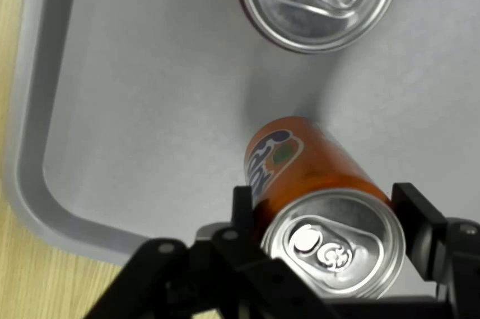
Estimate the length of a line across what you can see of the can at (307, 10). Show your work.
Actual size: about 4.9 cm
Endpoints: (245, 10), (385, 10)
Apparent size = 385 - 245 = 140 px
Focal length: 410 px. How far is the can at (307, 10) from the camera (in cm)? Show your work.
Distance from the camera = focal length * actual size / apparent size = 410 * 4.9 / 140 = 14.4 cm
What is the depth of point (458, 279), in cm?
9.0
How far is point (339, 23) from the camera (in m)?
0.145
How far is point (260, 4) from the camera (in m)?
0.142
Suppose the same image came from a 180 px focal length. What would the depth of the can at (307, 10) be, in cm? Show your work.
Distance from the camera = focal length * actual size / apparent size = 180 * 4.9 / 140 = 6.3 cm
